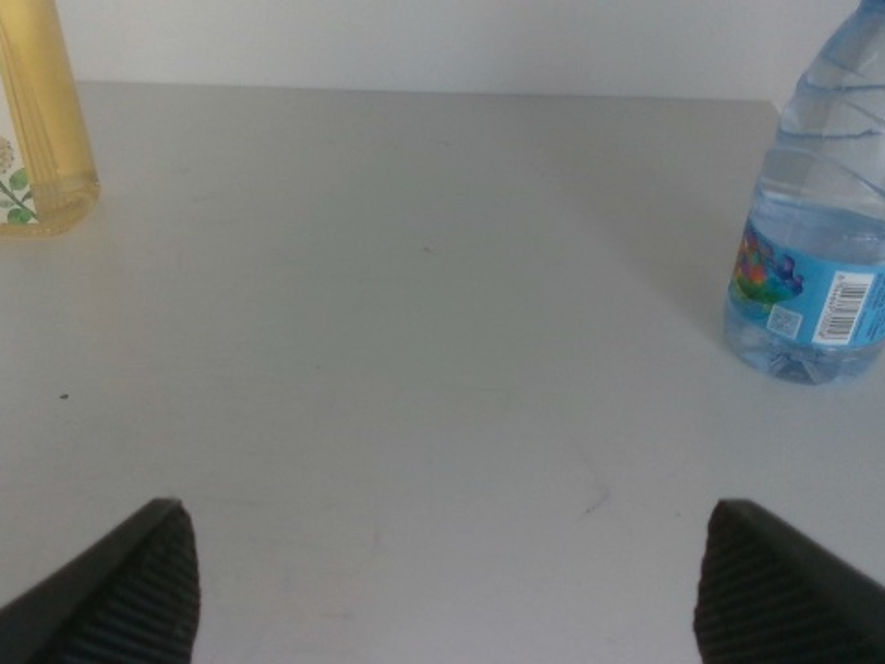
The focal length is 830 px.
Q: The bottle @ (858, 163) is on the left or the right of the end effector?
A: Right.
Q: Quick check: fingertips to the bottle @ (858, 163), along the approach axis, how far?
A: Around 19.4 centimetres.
